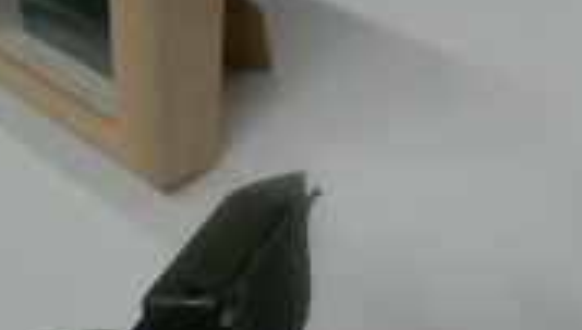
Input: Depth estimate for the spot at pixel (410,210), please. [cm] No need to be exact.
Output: Roughly 22 centimeters.
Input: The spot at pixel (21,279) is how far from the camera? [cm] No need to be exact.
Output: Roughly 23 centimeters.
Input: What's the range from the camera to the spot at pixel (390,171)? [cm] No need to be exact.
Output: Roughly 23 centimeters.
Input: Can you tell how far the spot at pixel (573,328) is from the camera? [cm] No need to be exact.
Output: Roughly 18 centimeters.
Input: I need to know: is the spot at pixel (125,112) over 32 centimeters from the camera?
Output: No.
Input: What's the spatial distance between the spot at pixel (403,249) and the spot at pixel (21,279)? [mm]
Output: Roughly 117 millimeters.
